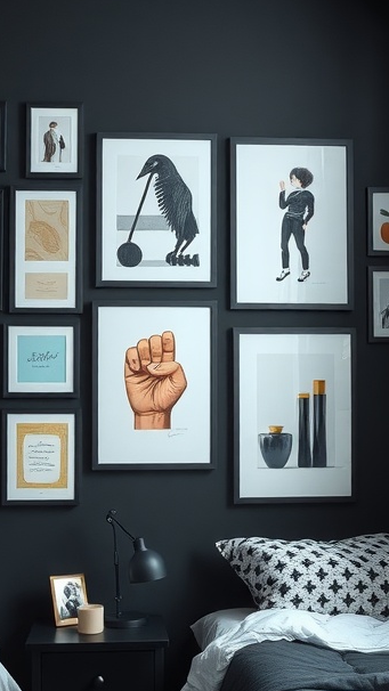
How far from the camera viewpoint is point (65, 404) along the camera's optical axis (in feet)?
11.7

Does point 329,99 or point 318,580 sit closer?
point 318,580

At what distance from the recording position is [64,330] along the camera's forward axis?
3.59 m

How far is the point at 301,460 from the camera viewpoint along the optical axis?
3.64 meters

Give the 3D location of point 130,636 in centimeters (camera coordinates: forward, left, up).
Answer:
(313, 21, -98)

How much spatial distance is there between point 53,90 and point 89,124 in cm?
19

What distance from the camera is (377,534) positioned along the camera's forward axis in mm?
3634

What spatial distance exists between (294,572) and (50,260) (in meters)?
1.48

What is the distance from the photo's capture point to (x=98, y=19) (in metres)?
3.75

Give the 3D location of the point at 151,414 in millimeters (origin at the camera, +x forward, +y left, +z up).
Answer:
(3588, 165, -263)

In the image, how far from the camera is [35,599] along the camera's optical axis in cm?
349

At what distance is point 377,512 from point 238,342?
0.86 m

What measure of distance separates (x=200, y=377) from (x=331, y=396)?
52 cm

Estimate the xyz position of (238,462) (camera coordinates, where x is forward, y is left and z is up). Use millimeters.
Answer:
(3607, -171, -448)

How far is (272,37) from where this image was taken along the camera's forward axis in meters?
3.83

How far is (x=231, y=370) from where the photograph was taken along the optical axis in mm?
3656

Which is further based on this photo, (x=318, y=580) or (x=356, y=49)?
(x=356, y=49)

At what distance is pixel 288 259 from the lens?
3710mm

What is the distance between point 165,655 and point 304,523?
0.73 m

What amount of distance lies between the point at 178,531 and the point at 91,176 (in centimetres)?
141
